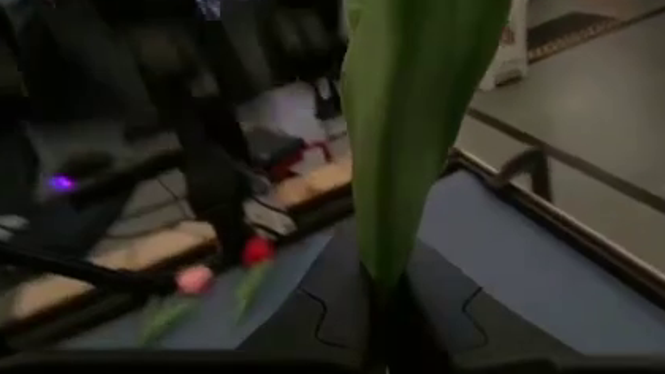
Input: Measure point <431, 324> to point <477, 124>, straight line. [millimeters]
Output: 2811 millimeters
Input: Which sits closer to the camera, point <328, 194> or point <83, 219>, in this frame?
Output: Point <328, 194>
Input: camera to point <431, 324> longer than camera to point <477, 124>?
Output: No
